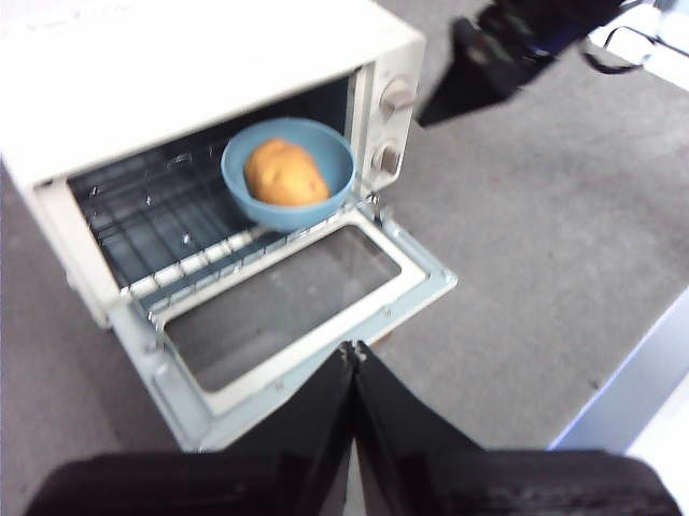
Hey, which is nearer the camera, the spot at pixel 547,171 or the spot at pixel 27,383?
spot at pixel 27,383

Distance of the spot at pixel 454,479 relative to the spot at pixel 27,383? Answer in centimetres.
49.7

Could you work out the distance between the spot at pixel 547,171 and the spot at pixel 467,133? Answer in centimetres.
12.4

